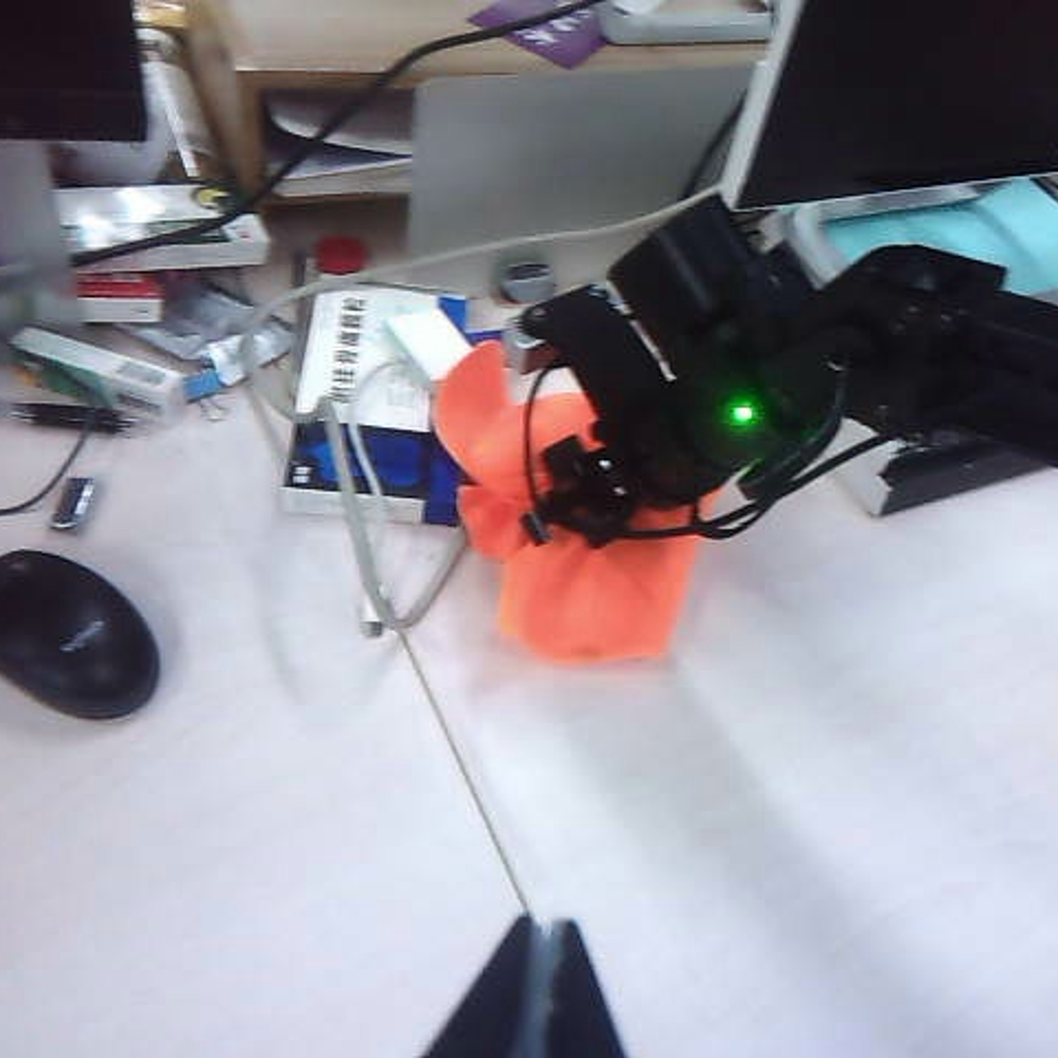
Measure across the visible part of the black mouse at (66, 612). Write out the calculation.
Actual size ≈ 6.0 cm
Opposite edges: (20, 684), (93, 571)
Size in the image = sqrt((93 - 20)^2 + (684 - 571)^2) = 135 px
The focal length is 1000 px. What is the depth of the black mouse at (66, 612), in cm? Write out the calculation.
Depth = focal length * actual size / size in the image = 1000 * 6.0 / 135 = 44.4 cm
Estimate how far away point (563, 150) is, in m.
0.665
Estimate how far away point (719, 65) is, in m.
0.675
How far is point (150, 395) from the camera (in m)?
0.574
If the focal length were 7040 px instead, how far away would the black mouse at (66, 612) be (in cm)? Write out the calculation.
Depth = focal length * actual size / size in the image = 7040 * 6.0 / 135 = 312.9 cm
